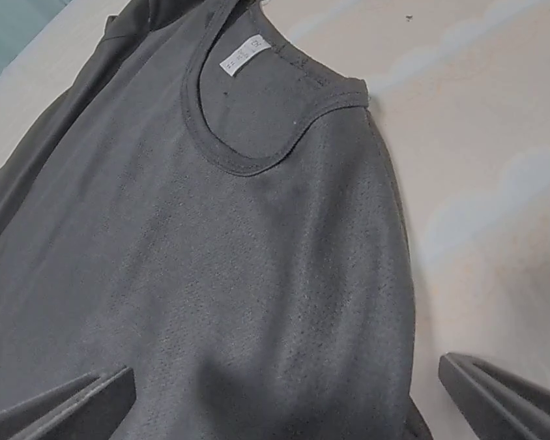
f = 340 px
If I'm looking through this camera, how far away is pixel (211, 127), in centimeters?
18.0
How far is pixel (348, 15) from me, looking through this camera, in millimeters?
175
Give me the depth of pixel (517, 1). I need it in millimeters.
124
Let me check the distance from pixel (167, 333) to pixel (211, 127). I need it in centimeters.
10.9
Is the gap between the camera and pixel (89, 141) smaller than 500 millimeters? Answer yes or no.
Yes
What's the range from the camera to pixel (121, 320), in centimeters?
14.5
